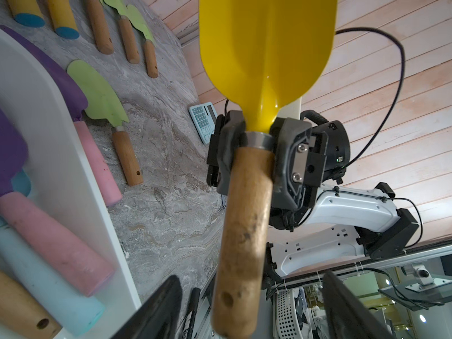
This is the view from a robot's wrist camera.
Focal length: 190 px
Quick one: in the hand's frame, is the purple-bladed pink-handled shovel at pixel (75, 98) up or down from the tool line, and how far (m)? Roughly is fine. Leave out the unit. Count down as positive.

-0.06

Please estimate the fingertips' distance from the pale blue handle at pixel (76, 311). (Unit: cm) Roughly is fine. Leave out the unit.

17

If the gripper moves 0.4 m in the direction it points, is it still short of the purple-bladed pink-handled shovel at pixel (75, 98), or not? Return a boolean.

False

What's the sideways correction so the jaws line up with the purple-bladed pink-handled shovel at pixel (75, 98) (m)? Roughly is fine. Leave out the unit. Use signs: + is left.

0.22

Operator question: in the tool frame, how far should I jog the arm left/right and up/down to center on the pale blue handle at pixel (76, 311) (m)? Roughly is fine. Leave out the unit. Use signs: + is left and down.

(0.14, 0.08)

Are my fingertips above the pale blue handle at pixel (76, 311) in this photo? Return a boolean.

True

